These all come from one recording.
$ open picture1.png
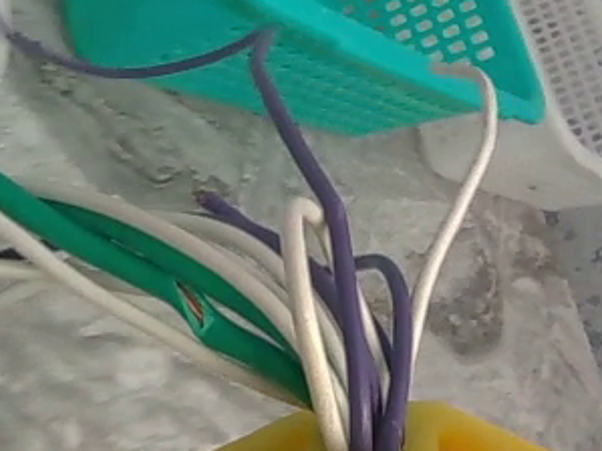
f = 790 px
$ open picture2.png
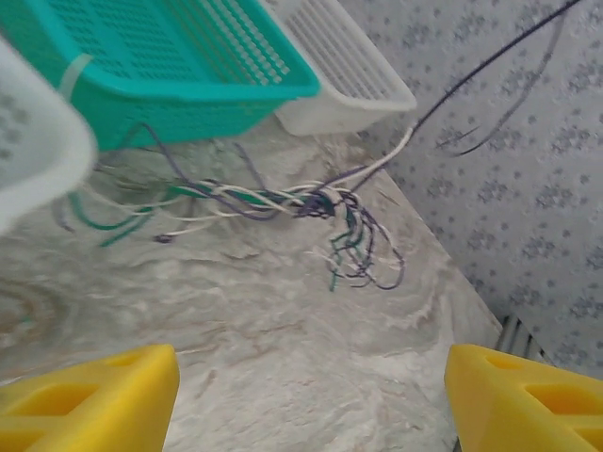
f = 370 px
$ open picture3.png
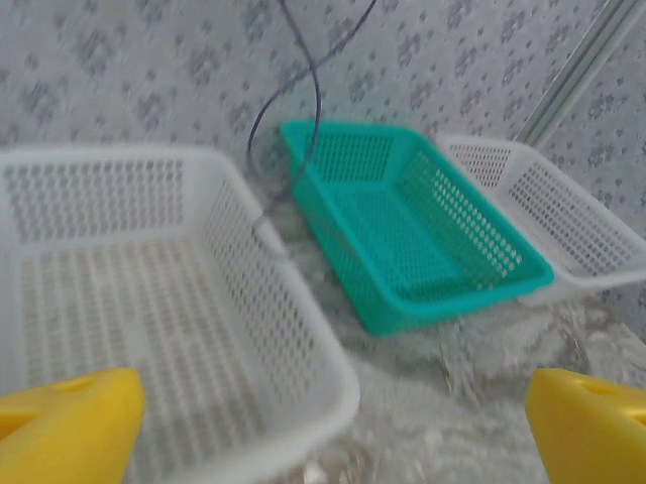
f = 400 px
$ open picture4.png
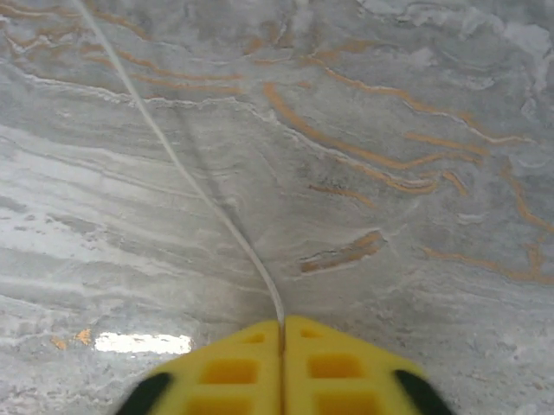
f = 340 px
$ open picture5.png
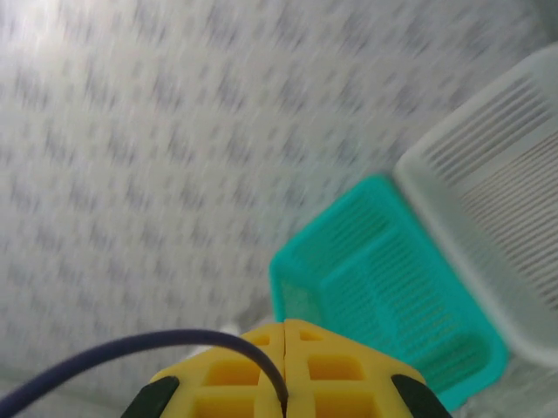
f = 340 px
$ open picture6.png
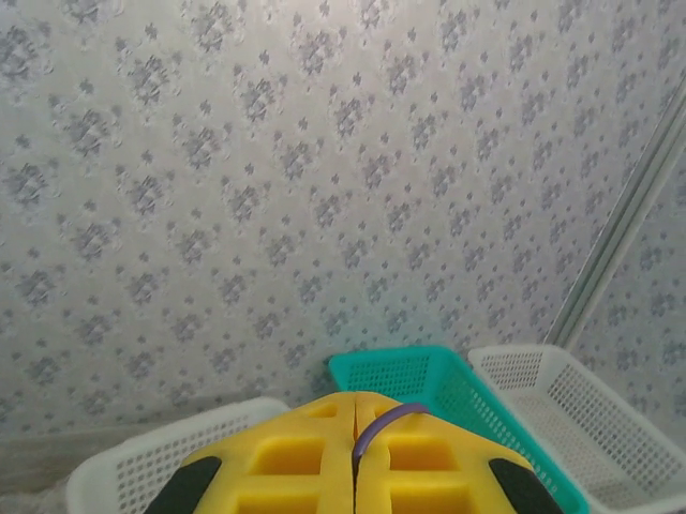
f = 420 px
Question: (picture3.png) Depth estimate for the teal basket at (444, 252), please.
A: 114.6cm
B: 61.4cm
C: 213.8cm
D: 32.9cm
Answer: B

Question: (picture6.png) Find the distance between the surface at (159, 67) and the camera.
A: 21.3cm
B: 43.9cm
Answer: B

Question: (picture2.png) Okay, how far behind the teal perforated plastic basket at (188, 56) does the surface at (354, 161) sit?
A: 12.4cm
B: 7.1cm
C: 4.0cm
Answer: A

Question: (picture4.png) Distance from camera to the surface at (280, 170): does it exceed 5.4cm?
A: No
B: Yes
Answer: B

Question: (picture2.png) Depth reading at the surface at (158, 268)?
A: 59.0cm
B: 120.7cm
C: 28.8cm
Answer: C

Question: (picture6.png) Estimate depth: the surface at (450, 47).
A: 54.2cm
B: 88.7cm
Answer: A

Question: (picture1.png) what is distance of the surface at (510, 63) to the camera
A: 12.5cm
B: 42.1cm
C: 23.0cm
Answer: B

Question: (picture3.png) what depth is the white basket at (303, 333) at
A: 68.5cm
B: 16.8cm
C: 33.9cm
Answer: C

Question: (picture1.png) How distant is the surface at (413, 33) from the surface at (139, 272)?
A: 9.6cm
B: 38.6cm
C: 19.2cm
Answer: B

